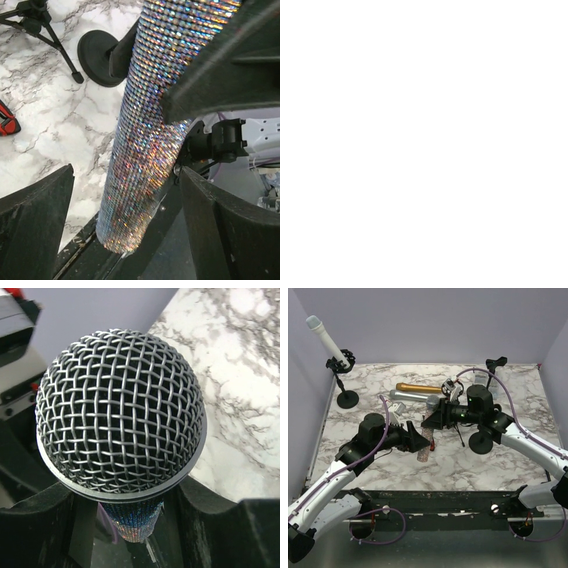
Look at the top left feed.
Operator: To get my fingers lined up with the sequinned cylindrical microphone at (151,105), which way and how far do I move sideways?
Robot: 1.4 centimetres right, approximately.
